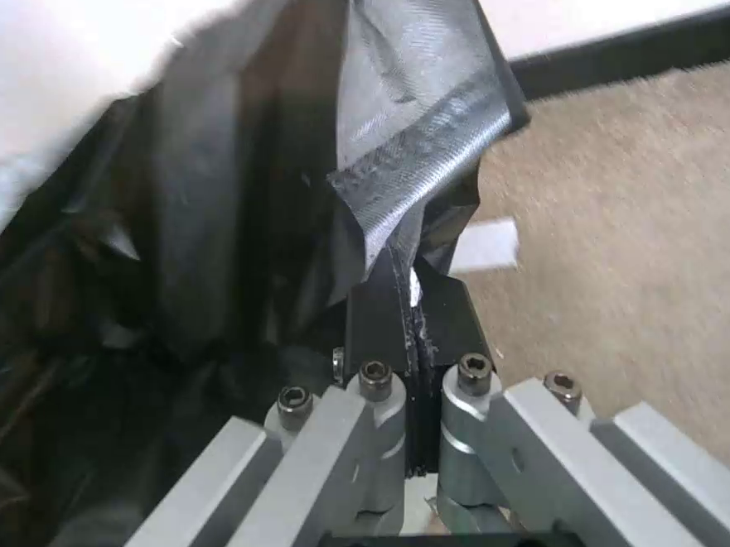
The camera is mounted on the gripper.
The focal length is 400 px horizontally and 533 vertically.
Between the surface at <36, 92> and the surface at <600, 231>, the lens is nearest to the surface at <600, 231>.
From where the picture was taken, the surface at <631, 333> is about 0.397 m away.
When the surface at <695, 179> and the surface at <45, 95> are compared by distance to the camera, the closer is the surface at <695, 179>.
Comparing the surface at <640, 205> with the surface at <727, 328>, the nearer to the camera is the surface at <727, 328>.
